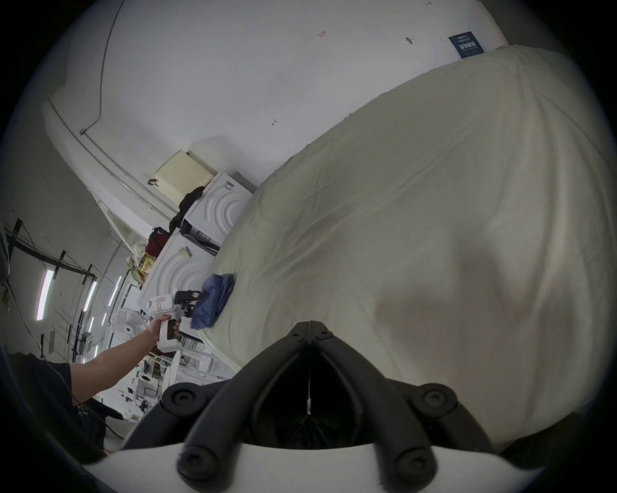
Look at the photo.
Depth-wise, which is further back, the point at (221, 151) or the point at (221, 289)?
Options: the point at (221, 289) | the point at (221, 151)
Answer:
the point at (221, 151)
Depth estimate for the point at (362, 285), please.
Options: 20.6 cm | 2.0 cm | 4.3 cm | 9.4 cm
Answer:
20.6 cm
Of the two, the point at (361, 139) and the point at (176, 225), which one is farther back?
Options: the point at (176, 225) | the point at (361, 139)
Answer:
the point at (176, 225)
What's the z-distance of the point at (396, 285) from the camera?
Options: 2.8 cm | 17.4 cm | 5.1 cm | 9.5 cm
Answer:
17.4 cm
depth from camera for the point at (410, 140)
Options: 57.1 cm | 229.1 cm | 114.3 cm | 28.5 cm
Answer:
28.5 cm
